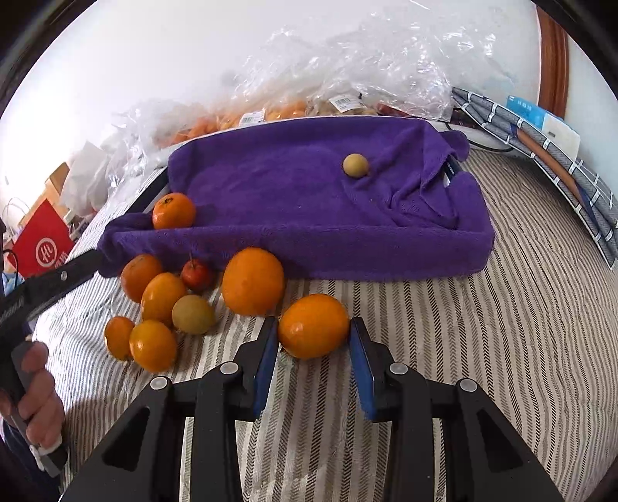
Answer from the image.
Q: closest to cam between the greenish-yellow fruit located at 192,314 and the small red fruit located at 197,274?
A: the greenish-yellow fruit
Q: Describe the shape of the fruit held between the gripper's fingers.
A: It is round, close to a sphere.
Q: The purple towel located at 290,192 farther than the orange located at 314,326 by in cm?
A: 10.8 centimeters
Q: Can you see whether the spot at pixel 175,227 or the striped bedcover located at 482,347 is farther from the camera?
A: the spot at pixel 175,227
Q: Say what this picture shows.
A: A black gripper holds an orange fruit over a striped cloth, with more fruits and a purple towel nearby.
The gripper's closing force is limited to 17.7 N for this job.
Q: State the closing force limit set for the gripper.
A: 17.7 N
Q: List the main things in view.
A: Fruits, purple towel, striped cloth, plastic bags, black gripper, a hand
